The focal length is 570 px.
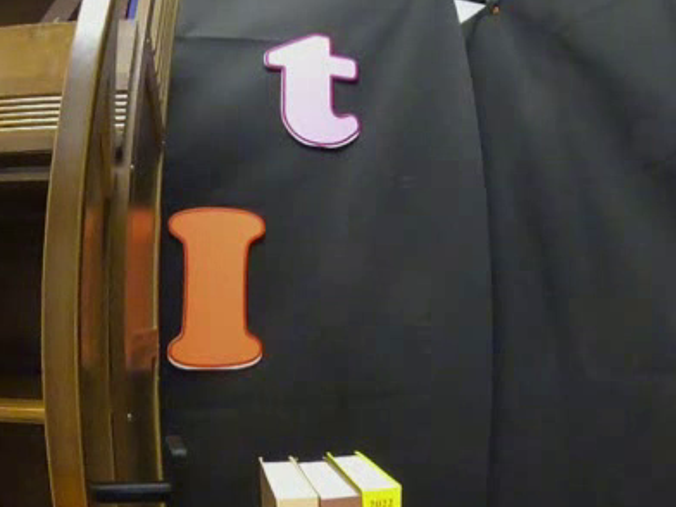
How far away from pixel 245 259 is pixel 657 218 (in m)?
0.70

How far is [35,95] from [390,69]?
91.5cm

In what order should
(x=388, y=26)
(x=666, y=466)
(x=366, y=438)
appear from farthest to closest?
(x=388, y=26)
(x=366, y=438)
(x=666, y=466)

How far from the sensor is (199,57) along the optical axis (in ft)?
3.17

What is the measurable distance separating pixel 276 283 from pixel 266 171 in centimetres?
22.9

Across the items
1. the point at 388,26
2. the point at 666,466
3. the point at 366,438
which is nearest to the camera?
the point at 666,466

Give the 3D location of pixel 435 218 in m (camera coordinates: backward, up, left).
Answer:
(-1.062, 0.079, -0.190)

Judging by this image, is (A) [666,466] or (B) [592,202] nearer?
(A) [666,466]

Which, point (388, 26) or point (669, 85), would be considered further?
point (388, 26)

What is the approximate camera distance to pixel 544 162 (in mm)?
1061

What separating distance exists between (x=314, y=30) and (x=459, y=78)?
1.164 ft

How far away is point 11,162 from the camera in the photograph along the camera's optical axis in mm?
356

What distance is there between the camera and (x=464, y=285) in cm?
104.2

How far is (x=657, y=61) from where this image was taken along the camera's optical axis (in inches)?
32.88

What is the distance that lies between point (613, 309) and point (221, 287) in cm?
66.0

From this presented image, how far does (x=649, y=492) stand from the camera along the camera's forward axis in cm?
69.7

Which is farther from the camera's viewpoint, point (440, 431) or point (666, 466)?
point (440, 431)

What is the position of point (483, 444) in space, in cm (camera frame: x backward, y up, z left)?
(-97.9, -41.0, -28.7)

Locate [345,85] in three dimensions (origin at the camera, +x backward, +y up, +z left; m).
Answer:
(-1.086, 0.392, -0.020)

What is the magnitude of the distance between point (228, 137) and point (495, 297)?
0.63 meters

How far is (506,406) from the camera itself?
99.5 cm

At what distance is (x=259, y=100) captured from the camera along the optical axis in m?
0.99

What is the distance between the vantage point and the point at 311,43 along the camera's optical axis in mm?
1076
